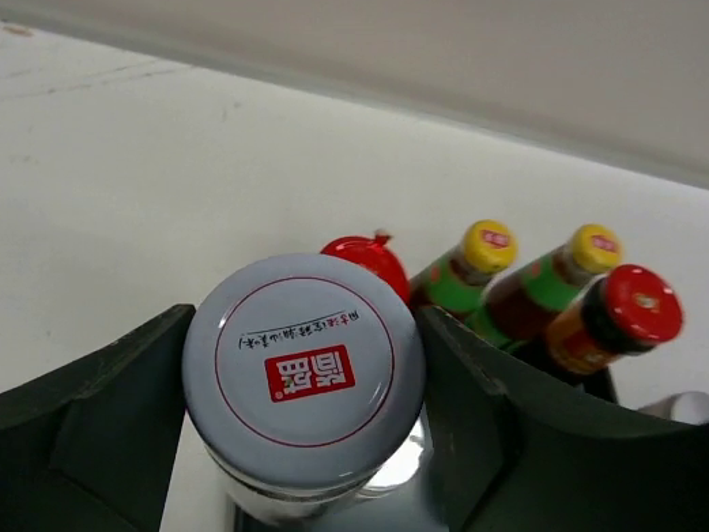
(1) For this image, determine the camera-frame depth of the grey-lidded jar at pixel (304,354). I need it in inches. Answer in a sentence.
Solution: Looking through the camera, the grey-lidded jar at pixel (304,354) is about 5.2 in away.
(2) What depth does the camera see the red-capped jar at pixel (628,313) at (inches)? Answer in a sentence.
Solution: In this image, the depth of the red-capped jar at pixel (628,313) is roughly 15.4 in.
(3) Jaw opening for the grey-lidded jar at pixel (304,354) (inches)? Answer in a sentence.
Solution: The grey-lidded jar at pixel (304,354) is roughly 2.3 in across.
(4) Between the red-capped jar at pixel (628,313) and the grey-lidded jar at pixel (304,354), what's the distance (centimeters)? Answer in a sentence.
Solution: From the red-capped jar at pixel (628,313) to the grey-lidded jar at pixel (304,354) it is 34.8 cm.
